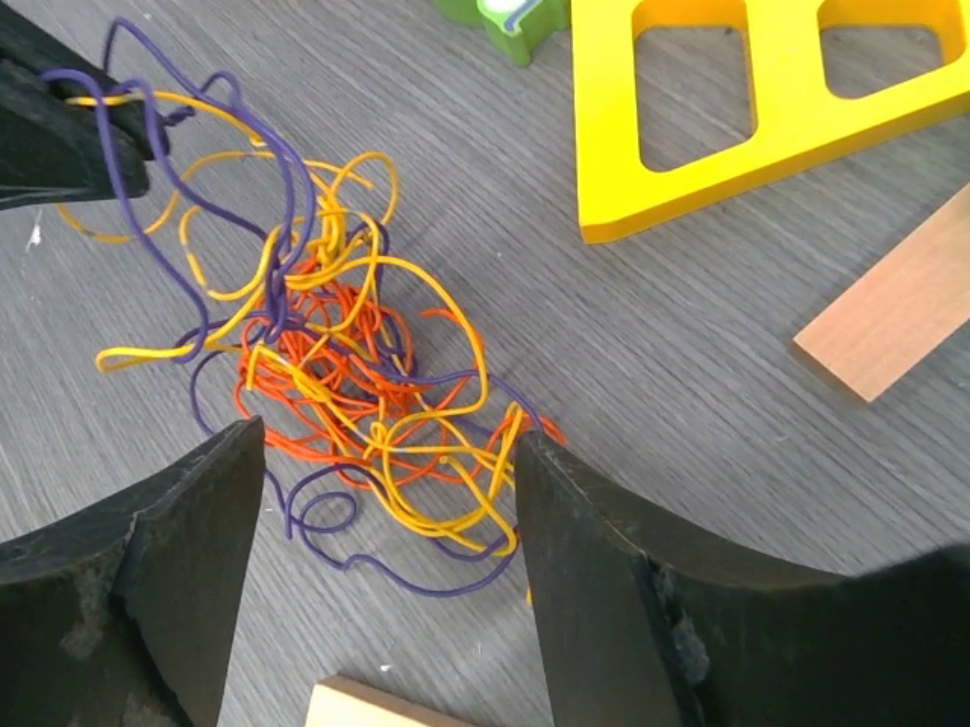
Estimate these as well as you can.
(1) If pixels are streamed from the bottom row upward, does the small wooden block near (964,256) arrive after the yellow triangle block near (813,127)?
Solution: no
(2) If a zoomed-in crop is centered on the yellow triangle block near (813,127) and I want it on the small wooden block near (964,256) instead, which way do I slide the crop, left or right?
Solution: right
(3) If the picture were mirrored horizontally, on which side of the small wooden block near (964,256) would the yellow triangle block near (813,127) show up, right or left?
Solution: right
